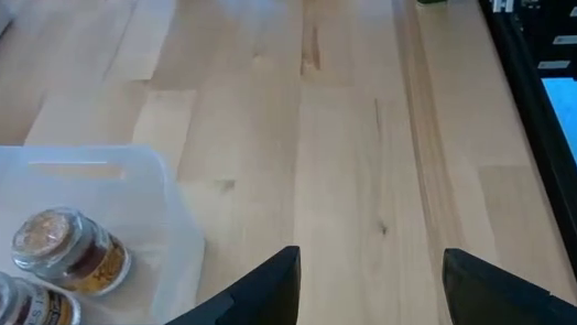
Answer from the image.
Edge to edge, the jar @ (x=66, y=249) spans 4.1 centimeters.
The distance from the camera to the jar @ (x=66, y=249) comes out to 19.2 centimeters.
